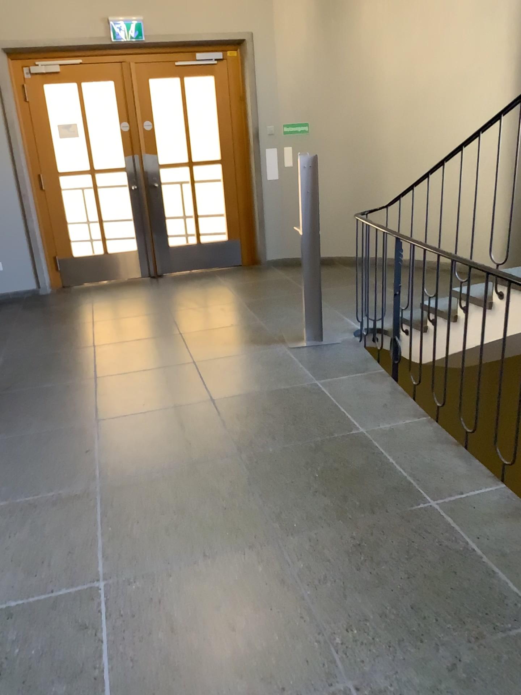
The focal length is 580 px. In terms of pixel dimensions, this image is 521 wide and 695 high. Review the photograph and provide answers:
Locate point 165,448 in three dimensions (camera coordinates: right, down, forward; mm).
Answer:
(-491, 566, 3045)

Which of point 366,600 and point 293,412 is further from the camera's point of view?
point 293,412

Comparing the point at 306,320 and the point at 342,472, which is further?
the point at 306,320

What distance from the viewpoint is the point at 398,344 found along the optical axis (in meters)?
3.57

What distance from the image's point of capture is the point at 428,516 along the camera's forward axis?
2393 mm

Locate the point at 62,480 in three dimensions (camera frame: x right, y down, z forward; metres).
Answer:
(-0.95, 0.68, 2.80)

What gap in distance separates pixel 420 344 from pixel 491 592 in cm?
158

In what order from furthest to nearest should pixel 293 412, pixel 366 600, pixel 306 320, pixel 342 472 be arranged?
pixel 306 320, pixel 293 412, pixel 342 472, pixel 366 600

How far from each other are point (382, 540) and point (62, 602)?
1.21 meters

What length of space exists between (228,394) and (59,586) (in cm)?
168

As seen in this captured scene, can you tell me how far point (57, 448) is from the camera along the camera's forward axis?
3090mm

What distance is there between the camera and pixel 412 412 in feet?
10.6

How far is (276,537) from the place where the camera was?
233 centimetres

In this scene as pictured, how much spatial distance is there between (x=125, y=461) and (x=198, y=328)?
6.67ft

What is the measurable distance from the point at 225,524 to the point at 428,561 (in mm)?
819

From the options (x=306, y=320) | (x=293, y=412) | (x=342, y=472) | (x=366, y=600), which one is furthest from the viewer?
(x=306, y=320)

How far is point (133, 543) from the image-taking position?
2342mm

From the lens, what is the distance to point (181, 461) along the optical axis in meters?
2.91

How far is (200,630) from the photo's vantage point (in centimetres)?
191

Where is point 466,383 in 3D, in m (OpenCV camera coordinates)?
(1.01, 0.21, 2.83)

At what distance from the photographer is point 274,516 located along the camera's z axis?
8.07ft

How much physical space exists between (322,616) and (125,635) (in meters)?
0.66
